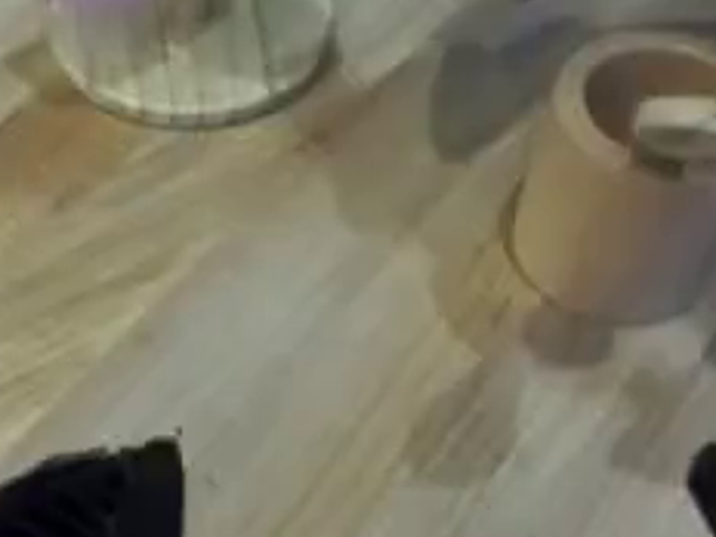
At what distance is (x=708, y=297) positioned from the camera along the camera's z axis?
1.149 feet

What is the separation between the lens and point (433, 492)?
0.975ft

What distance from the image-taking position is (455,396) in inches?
12.52

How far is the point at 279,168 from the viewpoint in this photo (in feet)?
1.21

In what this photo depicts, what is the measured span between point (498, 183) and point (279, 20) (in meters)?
0.10

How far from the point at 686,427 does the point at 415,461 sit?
75mm

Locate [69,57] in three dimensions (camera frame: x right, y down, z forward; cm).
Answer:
(-9.9, -7.2, 38.3)

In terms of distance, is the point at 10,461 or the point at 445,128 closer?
the point at 10,461

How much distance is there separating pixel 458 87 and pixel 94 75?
12.4 centimetres

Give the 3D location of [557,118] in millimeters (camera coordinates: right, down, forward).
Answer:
(51, -38, 312)

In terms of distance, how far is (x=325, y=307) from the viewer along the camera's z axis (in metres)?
0.33

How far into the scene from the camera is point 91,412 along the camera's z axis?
30.2 cm

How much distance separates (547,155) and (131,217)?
0.412 ft

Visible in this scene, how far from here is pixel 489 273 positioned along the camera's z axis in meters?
0.35

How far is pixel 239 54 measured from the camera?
391 millimetres

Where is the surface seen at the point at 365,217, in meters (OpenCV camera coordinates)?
(0.002, -0.016, 0.359)

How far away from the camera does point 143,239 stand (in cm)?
34.5

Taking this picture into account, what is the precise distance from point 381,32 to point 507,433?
0.558ft

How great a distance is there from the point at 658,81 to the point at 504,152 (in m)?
0.06
